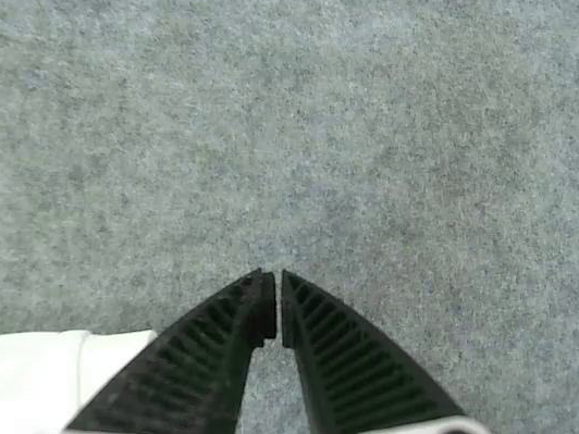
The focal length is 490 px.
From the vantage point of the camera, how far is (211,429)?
0.086 meters

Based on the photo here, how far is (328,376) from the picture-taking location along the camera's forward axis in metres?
0.094

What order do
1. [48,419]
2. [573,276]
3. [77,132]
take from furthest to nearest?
1. [573,276]
2. [77,132]
3. [48,419]

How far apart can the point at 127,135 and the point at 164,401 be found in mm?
106

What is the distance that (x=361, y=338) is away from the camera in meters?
0.105

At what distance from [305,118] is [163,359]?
0.111 metres

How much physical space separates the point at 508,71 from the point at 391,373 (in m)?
0.159

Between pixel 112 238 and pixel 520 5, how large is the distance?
0.627 feet

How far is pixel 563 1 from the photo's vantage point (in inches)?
8.53

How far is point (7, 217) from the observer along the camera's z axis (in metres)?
0.157

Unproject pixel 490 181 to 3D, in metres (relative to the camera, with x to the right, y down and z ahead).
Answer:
(0.079, -0.014, 0.192)

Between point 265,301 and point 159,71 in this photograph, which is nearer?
point 265,301

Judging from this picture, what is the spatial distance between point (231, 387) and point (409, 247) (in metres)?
0.101

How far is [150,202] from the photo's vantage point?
166 mm

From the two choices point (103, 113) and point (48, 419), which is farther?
point (103, 113)

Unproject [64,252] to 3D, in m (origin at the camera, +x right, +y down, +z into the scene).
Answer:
(-0.070, 0.011, 0.158)

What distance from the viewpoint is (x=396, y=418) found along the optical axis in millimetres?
84

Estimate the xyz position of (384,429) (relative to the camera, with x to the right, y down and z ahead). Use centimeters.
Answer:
(1.5, 3.5, 8.0)

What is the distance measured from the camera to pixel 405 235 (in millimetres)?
180

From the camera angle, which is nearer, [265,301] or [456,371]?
[265,301]

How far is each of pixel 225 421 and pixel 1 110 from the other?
0.422 ft

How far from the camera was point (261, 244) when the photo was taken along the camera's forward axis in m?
0.170

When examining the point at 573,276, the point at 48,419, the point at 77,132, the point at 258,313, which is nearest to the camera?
the point at 258,313
